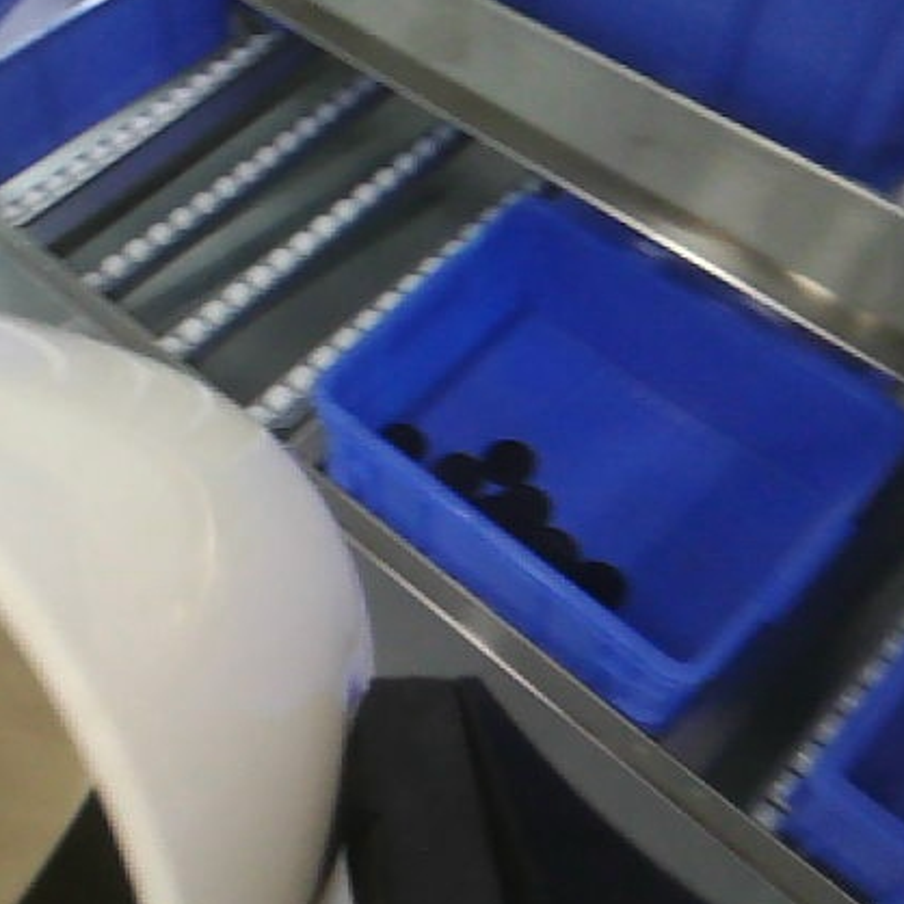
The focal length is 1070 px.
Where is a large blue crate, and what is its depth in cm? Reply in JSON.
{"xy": [712, 446], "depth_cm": 104.7}
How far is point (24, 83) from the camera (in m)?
1.265
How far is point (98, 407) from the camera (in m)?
0.111
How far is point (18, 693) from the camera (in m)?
0.174
